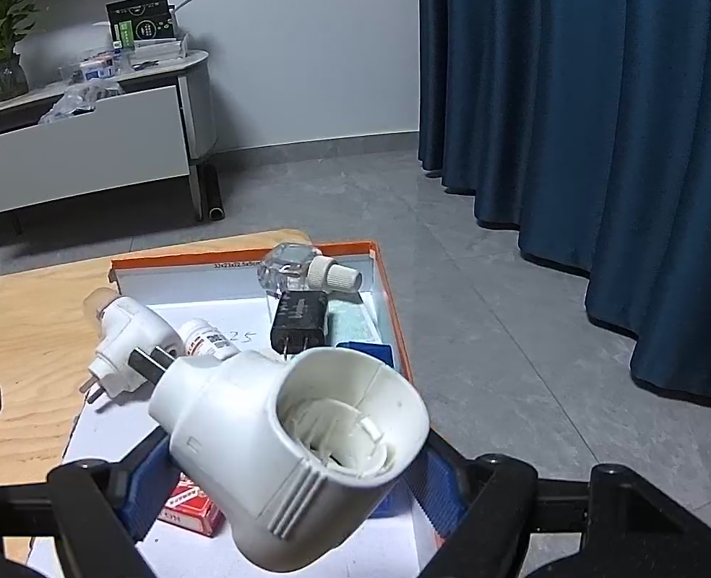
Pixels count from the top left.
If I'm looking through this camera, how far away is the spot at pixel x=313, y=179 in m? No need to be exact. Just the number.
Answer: 1.6
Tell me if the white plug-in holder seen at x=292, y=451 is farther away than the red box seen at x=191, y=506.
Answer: no
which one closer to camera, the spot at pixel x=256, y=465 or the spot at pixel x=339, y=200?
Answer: spot at pixel x=256, y=465
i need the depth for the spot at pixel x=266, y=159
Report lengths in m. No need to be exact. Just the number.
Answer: 1.7
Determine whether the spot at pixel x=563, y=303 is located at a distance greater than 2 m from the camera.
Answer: no
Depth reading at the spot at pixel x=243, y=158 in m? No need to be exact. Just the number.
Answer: 1.7
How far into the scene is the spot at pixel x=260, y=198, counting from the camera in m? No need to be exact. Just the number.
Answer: 1.5
